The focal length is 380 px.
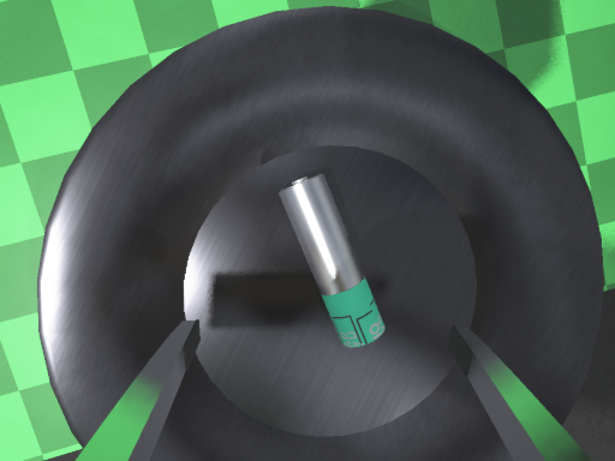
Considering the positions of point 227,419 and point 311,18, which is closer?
point 311,18

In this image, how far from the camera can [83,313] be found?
13.6 cm

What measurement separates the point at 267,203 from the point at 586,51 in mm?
153

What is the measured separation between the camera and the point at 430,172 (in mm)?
157

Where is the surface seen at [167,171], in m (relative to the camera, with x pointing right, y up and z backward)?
(-0.051, 0.022, -0.139)

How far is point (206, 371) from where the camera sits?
155mm

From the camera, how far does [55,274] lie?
13.2 centimetres

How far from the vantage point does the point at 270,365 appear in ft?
0.517

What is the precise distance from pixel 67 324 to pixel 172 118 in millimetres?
82

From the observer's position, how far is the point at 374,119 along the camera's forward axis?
149 mm

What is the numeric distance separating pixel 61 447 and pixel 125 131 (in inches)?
5.13

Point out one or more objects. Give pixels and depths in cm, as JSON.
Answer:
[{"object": "battery", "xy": [333, 261], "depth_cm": 13.8}, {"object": "plate", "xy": [227, 253], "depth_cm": 15.2}]

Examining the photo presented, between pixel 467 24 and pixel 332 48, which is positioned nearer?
pixel 332 48

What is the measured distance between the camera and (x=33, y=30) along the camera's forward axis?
14.0cm

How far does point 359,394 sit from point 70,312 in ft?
0.385

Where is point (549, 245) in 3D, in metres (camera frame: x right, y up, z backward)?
(0.099, -0.006, -0.156)

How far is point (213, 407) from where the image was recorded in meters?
0.154

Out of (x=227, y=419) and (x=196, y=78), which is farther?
(x=227, y=419)
